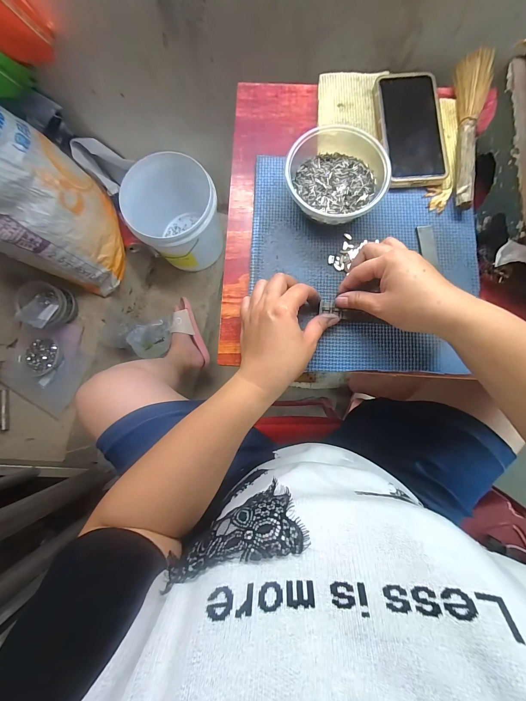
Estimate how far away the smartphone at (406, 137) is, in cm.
35.0
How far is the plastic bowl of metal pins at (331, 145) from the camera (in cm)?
32.7
